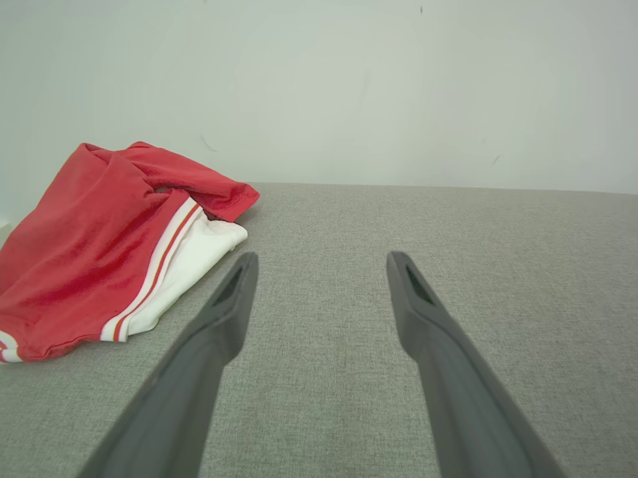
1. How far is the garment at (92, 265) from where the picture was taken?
10.3 inches.
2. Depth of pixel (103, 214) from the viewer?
10.2 inches.
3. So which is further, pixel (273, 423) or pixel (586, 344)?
Pixel (586, 344).
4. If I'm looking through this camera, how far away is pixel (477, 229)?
13.5 inches.
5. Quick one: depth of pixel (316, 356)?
8.7 inches.
